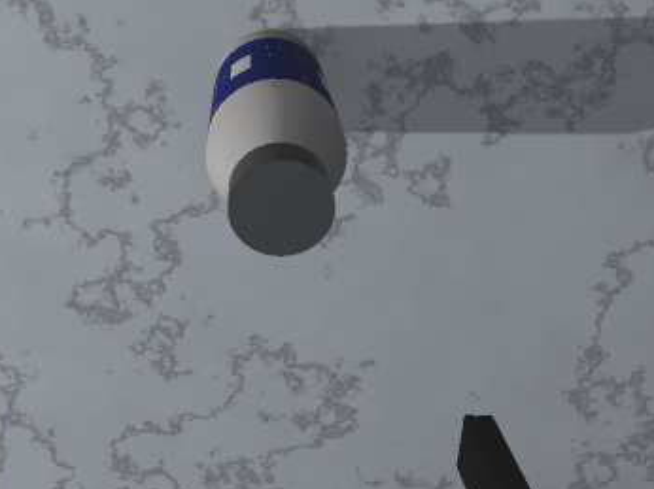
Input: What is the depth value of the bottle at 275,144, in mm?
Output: approx. 202 mm
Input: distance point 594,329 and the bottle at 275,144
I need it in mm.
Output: approx. 245 mm
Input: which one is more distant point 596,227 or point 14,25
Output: point 596,227
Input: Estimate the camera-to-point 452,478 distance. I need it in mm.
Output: approx. 430 mm
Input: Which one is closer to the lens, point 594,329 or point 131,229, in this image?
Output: point 131,229
